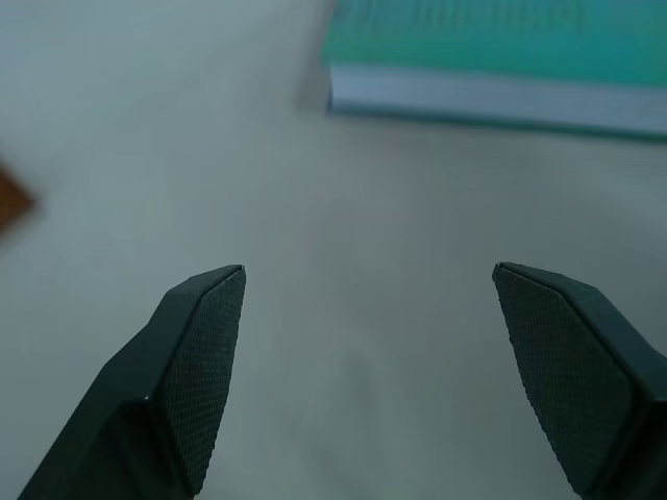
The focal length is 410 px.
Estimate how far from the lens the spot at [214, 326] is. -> 7.9 cm
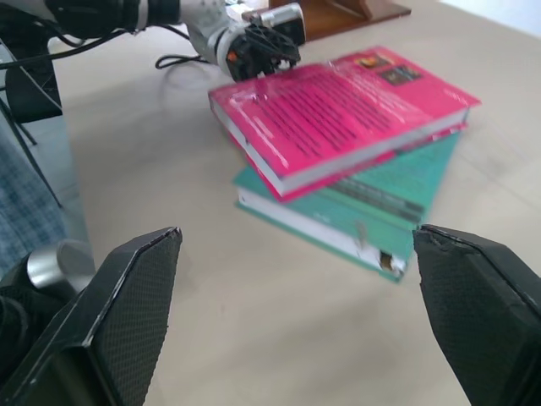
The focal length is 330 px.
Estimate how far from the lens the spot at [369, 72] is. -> 40.2 cm
